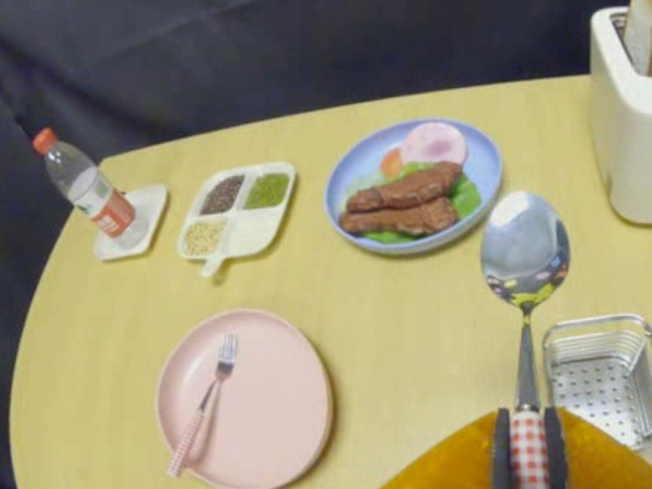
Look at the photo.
the pink plate at (245,400) camera range: 44.5 centimeters
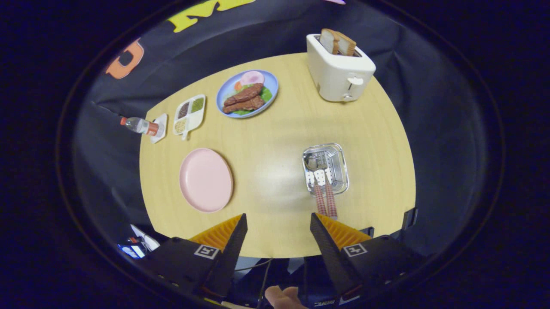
the white toaster at (339,71) camera range: 20.1 centimeters
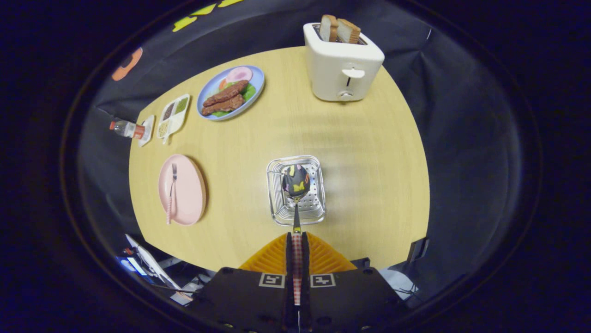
the pink plate at (189,194) camera range: 30.4 centimeters
